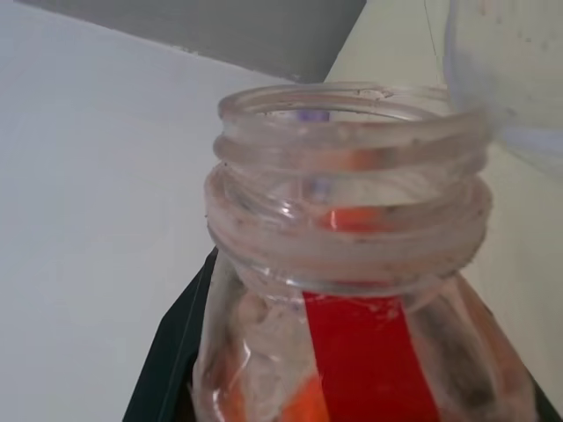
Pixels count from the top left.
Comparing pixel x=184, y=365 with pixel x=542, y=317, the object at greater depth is pixel x=542, y=317.
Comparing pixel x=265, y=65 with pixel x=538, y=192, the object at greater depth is pixel x=265, y=65.
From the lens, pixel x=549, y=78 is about 224 mm away.
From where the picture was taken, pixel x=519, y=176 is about 228 mm away.
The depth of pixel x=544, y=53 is 231 mm.
